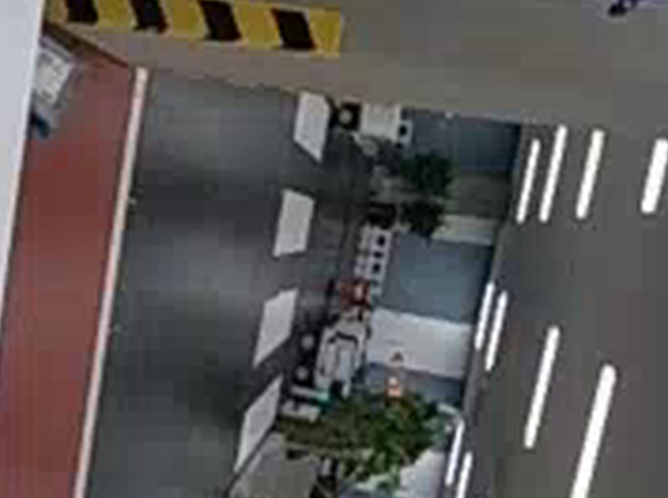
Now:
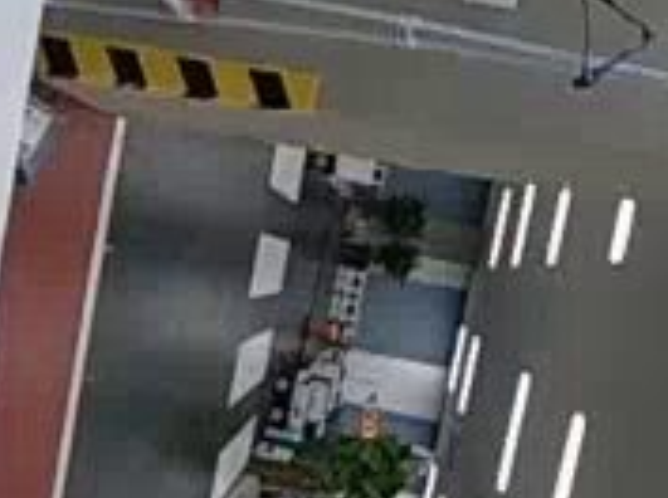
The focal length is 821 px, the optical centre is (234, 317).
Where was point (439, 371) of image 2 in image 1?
[465, 329]
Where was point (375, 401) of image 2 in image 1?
[400, 360]
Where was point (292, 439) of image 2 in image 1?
[318, 397]
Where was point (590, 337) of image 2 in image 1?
[621, 290]
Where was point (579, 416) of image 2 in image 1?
[609, 371]
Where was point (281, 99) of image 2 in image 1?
[305, 40]
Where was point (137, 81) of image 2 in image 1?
[158, 24]
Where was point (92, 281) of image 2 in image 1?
[115, 239]
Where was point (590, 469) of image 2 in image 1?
[620, 424]
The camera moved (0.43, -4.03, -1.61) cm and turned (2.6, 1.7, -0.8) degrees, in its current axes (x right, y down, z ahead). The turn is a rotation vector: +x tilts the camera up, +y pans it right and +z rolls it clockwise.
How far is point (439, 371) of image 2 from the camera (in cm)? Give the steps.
Same point in image 1: (465, 329)
Lens distortion: small
Corrected for the turn = (465, 329) rotated by (-2.6, -1.7, 0.8) degrees = (439, 369)
Disparity in y = 369 - 371 = -2 px, too small to triangulate
Depth by eye ~ 1255.9 cm
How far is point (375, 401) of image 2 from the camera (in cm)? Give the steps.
Same point in image 1: (400, 360)
Lens distortion: small
Corrected for the turn = (400, 360) rotated by (-2.6, -1.7, 0.8) degrees = (374, 399)
Disparity in y = 399 - 401 = -2 px, too small to triangulate
Depth by eye ~ 1286.0 cm
